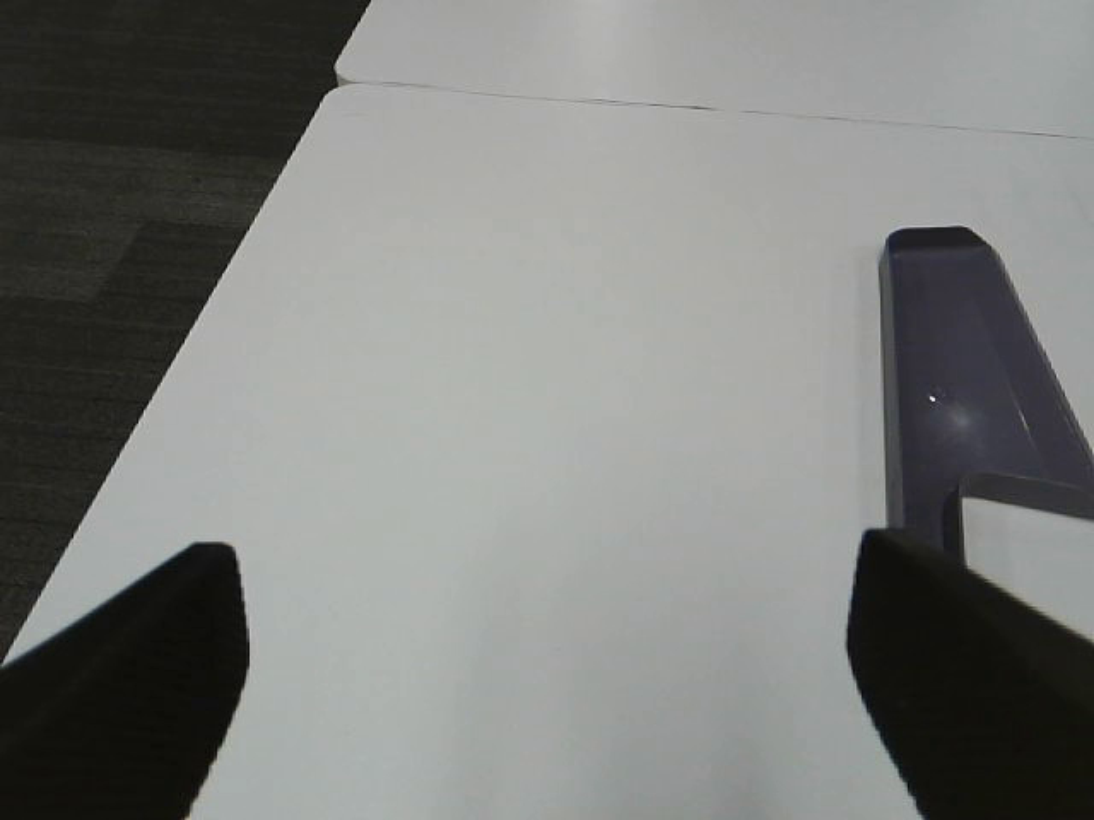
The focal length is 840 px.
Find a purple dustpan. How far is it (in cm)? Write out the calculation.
Pixel: (966, 385)
Edge pixels: (887, 385), (1057, 380)
Span in pixels = sqrt((1057 - 887)**2 + (385 - 380)**2) = 170 px
Actual span ~ 10.0 cm
Distance = focal length * actual span / span in pixels = 840 * 10.0 / 170 = 49.4 cm
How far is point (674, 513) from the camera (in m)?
0.43
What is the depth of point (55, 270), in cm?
165.1
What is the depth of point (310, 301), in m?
0.52
